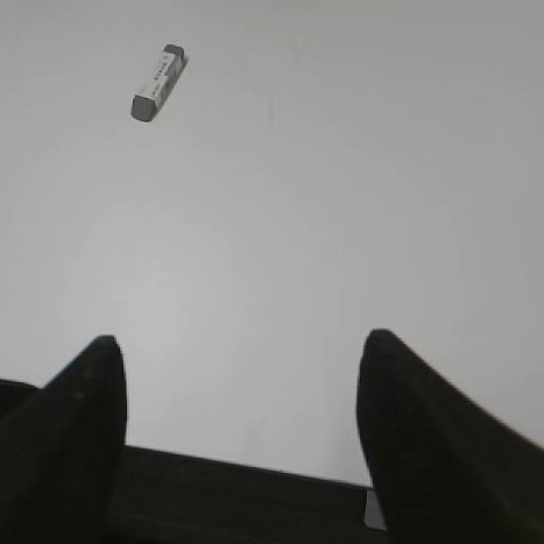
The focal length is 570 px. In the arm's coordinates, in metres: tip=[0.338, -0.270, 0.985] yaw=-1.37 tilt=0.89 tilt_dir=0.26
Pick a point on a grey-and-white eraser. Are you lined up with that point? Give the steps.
Grey-and-white eraser: at (155, 92)
Spot straight below the gripper: (266, 479)
Error right in the image ≈ -0.071 m
Error up in the image ≈ 0.255 m
Image right, in the arm's axes = (cos(yaw), sin(yaw)) = (cos(-1.37), sin(-1.37)) = (0.199, -0.980)
Image up, in the arm's axes = (-sin(yaw), cos(yaw)) = (0.980, 0.199)
Move = error right × image right + error up × image up = -0.071 × (0.199, -0.980) + 0.255 × (0.980, 0.199) = (0.236, 0.120) m
Goal = tip + move = (0.338, -0.270) + (0.236, 0.120) = (0.574, -0.150) m
Distance to move = √(0.236² + 0.120²) = 0.265 m
Lined up (within 0.02 m)? 0.265 ≥ 0.02, so no
